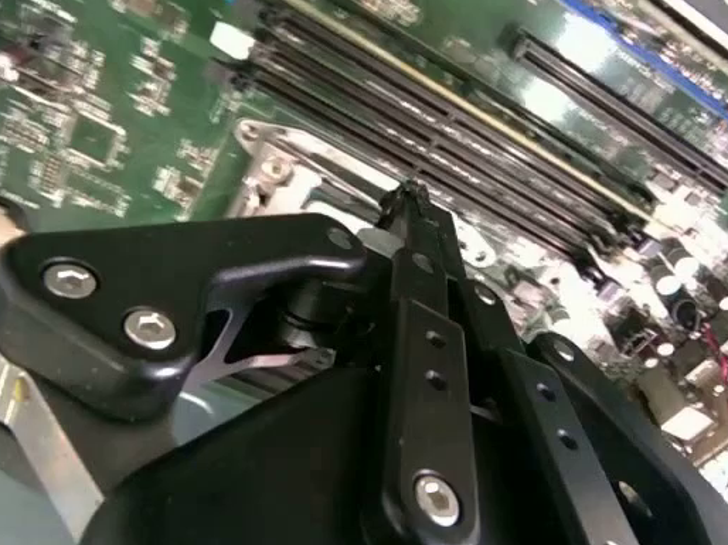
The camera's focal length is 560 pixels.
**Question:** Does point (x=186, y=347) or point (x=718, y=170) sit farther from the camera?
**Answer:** Point (x=718, y=170).

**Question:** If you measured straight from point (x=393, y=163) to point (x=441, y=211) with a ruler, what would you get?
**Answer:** Around 4.3 cm.

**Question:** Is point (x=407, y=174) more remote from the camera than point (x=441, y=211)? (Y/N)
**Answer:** Y.

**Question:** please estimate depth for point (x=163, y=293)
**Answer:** Around 8.1 cm.

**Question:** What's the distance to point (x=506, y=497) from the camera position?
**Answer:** Around 7.9 cm.

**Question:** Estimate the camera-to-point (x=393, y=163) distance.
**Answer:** Around 19.1 cm.

